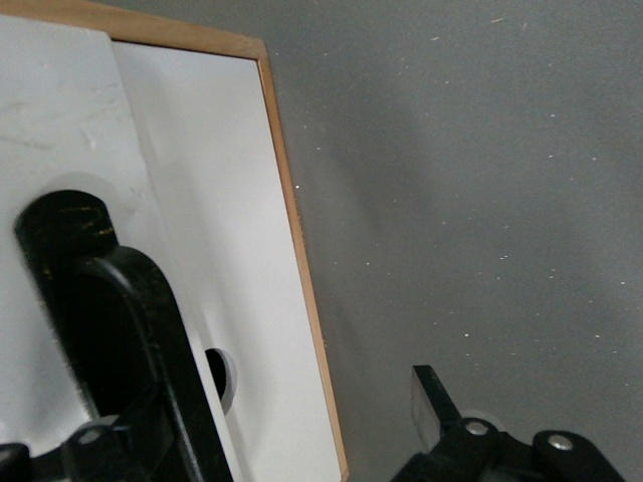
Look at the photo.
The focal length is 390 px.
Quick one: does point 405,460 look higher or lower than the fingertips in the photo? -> In the photo, point 405,460 appears lower than the fingertips.
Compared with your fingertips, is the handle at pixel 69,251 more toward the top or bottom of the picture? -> The handle at pixel 69,251 is closer to the top edge than the fingertips.
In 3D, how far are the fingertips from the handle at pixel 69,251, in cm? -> I'd put it at 10.4 cm.
